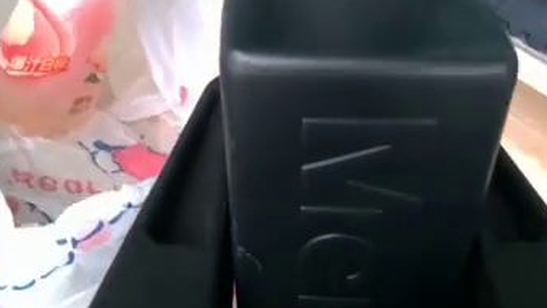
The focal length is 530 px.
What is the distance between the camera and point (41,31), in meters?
0.261 meters
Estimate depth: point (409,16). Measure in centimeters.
6.5 centimeters
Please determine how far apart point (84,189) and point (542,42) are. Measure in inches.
73.5 inches
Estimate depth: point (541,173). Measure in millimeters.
482 millimeters
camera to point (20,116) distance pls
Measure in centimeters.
29.4 centimeters
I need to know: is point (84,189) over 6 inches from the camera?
yep
